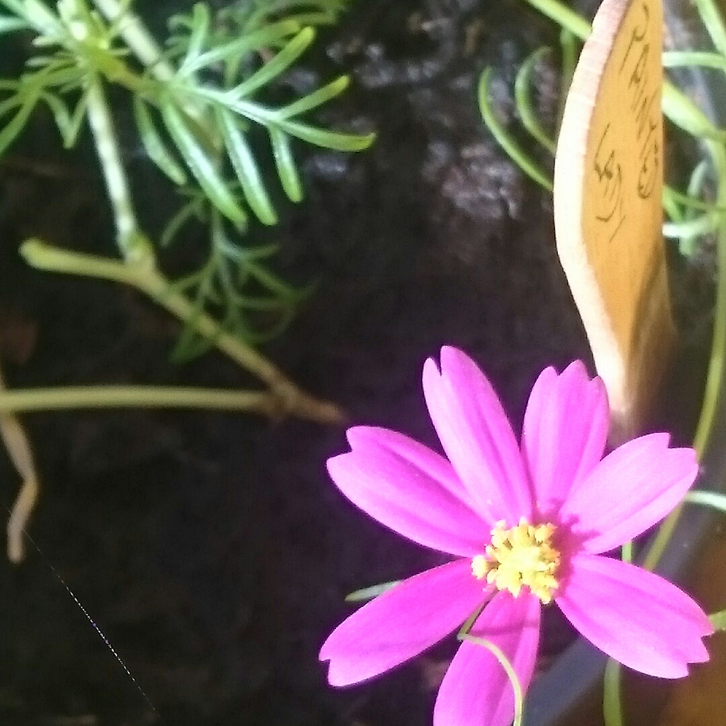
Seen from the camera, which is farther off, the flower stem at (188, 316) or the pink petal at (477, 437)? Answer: The flower stem, it's more distant.
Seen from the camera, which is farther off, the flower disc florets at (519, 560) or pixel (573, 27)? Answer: Pixel (573, 27), it's more distant.
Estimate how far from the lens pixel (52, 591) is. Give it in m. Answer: About 0.234 metres from the camera.
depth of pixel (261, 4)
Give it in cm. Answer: 23.8 centimetres.
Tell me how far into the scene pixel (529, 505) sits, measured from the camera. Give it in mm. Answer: The depth is 168 millimetres.
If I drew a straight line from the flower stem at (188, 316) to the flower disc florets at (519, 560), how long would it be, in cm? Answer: Estimated: 8.7 centimetres.
